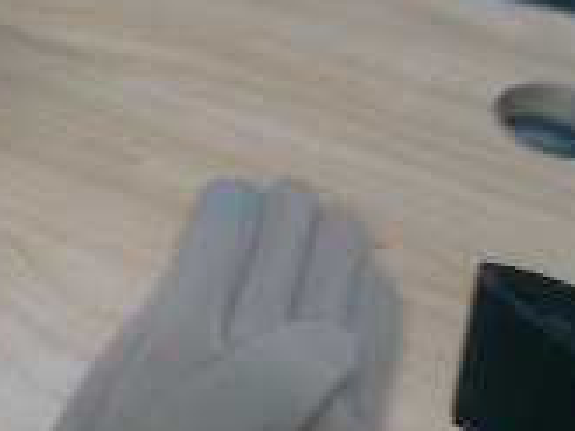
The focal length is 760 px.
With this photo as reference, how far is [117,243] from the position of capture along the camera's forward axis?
26.6 centimetres

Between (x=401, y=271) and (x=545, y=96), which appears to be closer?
(x=401, y=271)

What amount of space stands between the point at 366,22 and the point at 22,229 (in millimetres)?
201

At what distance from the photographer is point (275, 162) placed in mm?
306

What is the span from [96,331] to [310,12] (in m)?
0.212

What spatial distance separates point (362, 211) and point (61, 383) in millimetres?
129

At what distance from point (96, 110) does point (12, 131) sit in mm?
37

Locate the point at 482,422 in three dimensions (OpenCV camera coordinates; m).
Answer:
(0.023, 0.026, 0.098)

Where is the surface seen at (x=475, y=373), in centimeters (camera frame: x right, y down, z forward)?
(2.3, 2.0, 10.0)

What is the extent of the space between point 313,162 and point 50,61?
5.04 inches

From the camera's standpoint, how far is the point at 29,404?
0.708 ft

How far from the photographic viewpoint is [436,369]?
0.247 metres

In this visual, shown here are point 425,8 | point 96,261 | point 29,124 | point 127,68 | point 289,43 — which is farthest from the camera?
point 425,8

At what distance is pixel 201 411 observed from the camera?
22.2 centimetres

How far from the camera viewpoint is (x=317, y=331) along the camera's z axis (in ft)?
0.781

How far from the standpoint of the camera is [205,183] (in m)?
0.292

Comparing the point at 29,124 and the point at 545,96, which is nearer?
the point at 29,124

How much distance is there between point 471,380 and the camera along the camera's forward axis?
101mm

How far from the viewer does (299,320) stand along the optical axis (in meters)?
0.249

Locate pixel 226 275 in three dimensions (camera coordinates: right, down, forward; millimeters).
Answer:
(-21, 20, 258)

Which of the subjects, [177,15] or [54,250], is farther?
[177,15]

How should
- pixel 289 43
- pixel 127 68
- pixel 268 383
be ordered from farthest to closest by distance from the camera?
pixel 289 43 → pixel 127 68 → pixel 268 383
